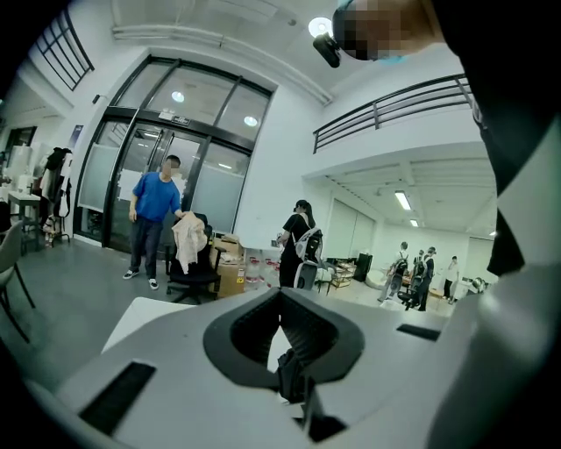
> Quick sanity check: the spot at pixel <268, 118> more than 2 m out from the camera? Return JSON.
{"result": true}
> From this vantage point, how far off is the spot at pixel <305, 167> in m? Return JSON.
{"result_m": 2.89}
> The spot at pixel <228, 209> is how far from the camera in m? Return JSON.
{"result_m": 2.53}
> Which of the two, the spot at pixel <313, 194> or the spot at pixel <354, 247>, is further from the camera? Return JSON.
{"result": "spot at pixel <354, 247>"}
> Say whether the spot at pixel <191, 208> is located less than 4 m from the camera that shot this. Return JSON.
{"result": true}
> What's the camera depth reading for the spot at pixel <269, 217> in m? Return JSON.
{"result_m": 2.64}
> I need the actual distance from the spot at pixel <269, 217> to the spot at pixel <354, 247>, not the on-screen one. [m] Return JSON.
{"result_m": 3.52}
